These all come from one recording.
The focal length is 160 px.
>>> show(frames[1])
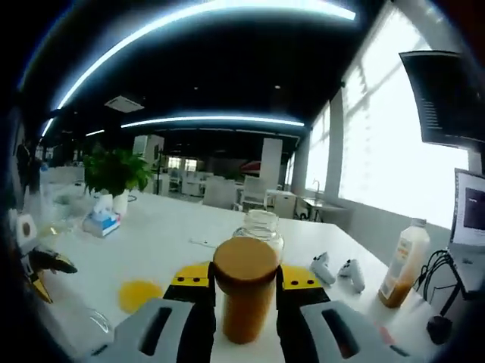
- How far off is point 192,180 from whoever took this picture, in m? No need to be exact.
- Point 192,180 has a depth from the camera of 4.5m.
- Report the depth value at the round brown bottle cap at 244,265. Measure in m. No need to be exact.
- Judging by eye, the round brown bottle cap at 244,265 is 0.1m from the camera.
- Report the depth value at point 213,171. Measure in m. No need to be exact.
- From the viewpoint of this photo, point 213,171 is 5.0m away.
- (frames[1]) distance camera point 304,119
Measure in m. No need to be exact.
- Point 304,119 has a depth from the camera of 4.0m.
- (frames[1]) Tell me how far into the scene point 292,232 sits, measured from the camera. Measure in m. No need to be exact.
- Looking through the camera, point 292,232 is about 0.8m away.
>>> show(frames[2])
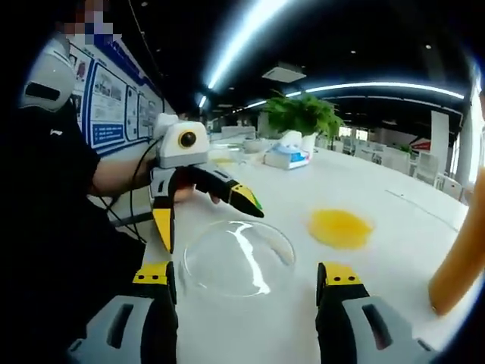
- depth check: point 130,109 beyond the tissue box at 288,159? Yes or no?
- Yes
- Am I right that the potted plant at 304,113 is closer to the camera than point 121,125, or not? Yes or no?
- Yes
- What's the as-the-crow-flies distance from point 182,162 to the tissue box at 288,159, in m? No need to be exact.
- The real-world distance between point 182,162 and the tissue box at 288,159 is approximately 0.3m.
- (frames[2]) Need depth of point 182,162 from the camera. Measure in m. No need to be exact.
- Point 182,162 is at a depth of 0.2m.
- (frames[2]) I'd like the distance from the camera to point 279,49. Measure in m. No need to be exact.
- Judging by eye, point 279,49 is 2.4m from the camera.
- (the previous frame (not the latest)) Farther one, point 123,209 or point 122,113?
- Out of point 123,209 and point 122,113, the one further from the camera is point 122,113.
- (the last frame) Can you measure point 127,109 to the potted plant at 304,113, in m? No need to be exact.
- Point 127,109 and the potted plant at 304,113 are 3.0m apart.
